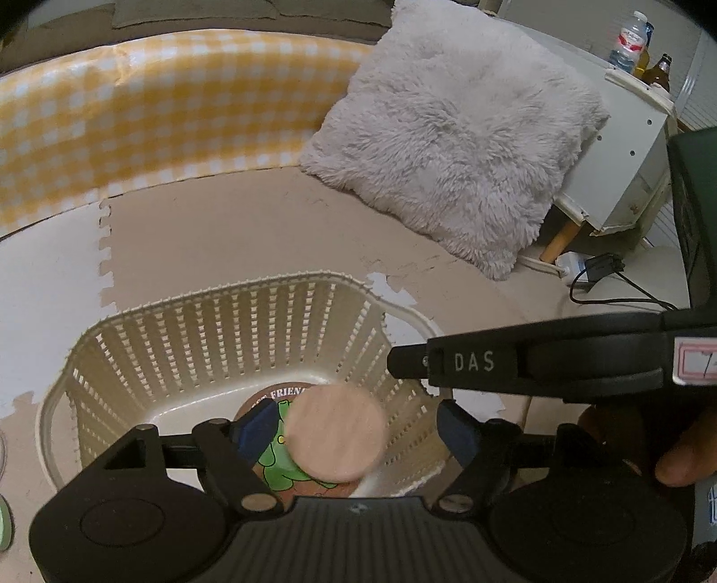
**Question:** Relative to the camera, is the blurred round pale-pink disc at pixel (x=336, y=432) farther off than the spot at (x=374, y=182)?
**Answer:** No

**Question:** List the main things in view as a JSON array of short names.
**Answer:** ["cream plastic basket", "plain pale round disc", "brown round disc with a green picture", "fluffy grey cushion", "yellow and white checked cloth", "white cabinet", "bottles", "black cable", "foam floor mats", "black gripper", "person's fingers"]

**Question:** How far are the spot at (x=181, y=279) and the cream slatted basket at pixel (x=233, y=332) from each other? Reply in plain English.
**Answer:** About 14.4 centimetres apart.

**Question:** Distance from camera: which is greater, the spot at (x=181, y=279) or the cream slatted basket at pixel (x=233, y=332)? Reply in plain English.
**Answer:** The spot at (x=181, y=279) is the more distant one.

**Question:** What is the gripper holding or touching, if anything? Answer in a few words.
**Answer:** Nothing clearly; its jaws look open

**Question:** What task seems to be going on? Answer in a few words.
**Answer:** Picking up or placing round discs in a basket

